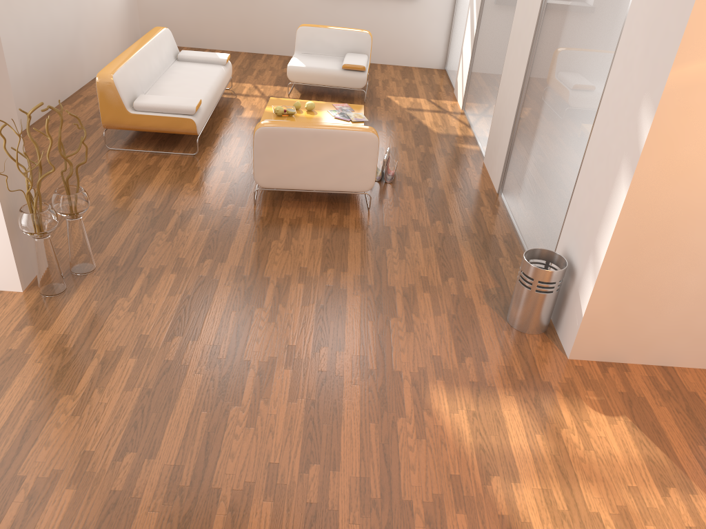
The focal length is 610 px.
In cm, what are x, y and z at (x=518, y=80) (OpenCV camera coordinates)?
(132, -147, 489)

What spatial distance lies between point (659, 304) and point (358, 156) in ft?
7.42

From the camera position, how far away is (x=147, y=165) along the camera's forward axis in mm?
5160

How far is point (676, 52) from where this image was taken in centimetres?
255

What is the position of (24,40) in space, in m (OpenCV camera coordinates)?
(-2.94, -2.00, 5.48)

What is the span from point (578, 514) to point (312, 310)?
177 centimetres

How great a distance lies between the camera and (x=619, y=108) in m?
3.05

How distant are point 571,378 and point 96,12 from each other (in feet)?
21.4

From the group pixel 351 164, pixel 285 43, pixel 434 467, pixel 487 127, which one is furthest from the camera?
pixel 285 43

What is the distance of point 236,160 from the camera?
5411 mm

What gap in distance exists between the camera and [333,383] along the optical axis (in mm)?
3129

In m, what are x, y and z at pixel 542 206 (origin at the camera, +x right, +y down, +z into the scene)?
(1.28, -0.39, 4.14)

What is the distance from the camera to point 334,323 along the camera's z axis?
11.6ft

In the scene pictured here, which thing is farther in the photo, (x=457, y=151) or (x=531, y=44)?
(x=457, y=151)

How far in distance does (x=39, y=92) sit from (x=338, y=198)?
126 inches

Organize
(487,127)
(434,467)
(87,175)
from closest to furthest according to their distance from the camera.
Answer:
(434,467)
(87,175)
(487,127)

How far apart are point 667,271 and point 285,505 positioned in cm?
220

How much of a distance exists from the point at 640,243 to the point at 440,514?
64.6 inches

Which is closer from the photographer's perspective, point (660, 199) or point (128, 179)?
point (660, 199)

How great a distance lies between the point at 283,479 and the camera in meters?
2.61

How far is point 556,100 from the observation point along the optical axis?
159 inches

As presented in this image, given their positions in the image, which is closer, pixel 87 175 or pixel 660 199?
pixel 660 199

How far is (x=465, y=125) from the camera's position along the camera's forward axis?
672 cm
